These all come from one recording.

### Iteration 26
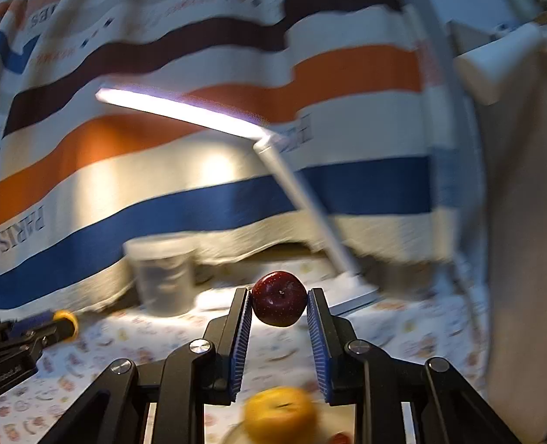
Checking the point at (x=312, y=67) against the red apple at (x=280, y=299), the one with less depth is the red apple at (x=280, y=299).
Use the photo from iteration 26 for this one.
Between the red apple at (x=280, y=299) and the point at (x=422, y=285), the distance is 298 millimetres.
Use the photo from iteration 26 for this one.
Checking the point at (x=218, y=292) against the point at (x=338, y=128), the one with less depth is the point at (x=338, y=128).

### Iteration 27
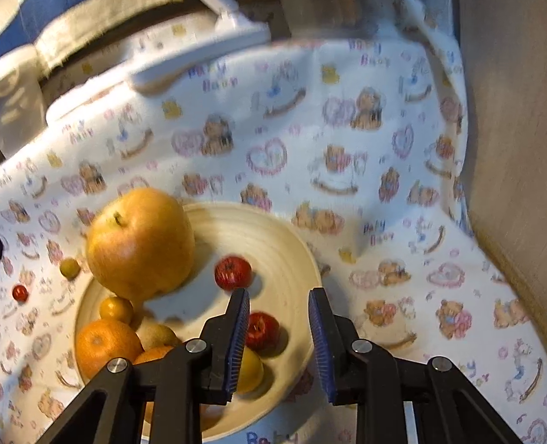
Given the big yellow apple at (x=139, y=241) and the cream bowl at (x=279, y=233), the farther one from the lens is the cream bowl.
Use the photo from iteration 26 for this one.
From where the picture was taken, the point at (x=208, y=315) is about 338 millimetres away.
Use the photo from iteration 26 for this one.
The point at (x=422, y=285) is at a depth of 324 millimetres.
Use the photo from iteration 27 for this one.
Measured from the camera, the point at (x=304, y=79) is 196 millimetres away.
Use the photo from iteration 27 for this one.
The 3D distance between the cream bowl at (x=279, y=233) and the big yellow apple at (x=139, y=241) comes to 104 millimetres.
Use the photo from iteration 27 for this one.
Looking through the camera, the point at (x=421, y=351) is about 146 millimetres away.
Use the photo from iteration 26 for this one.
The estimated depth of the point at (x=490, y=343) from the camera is 258 millimetres.
